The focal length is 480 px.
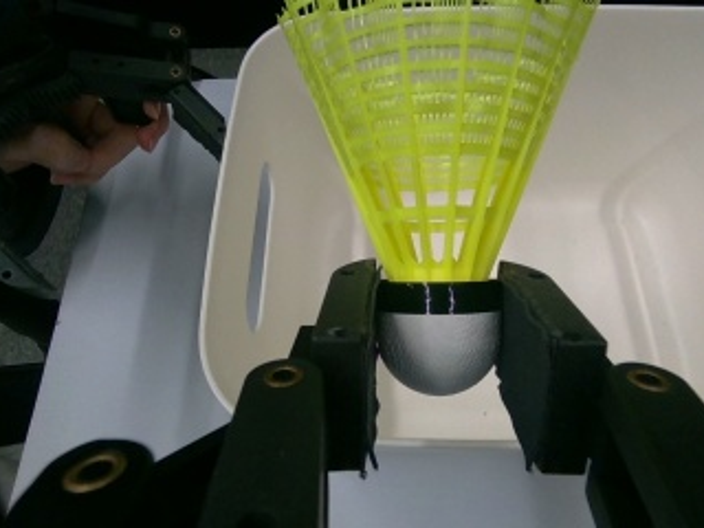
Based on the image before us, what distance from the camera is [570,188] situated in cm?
32.0

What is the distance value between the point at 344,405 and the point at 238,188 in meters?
0.14

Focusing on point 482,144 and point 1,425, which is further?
point 1,425

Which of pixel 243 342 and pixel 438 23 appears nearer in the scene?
pixel 438 23

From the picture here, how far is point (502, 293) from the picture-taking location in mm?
94

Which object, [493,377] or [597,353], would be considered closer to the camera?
[597,353]

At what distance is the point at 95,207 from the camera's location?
0.36 m

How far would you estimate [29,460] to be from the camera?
0.953 ft

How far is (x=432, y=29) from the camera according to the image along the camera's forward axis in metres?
0.08

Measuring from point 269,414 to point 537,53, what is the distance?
74 millimetres

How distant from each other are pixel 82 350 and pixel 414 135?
302 mm

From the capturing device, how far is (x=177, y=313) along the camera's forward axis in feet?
1.06

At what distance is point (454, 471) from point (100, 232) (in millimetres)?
286

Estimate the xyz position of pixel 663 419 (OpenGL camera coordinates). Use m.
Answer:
(0.039, -0.020, -0.057)

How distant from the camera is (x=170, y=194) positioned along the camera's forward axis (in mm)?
360

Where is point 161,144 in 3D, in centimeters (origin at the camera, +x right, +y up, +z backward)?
(-14.5, 9.2, -37.9)

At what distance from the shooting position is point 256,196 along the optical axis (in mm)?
213
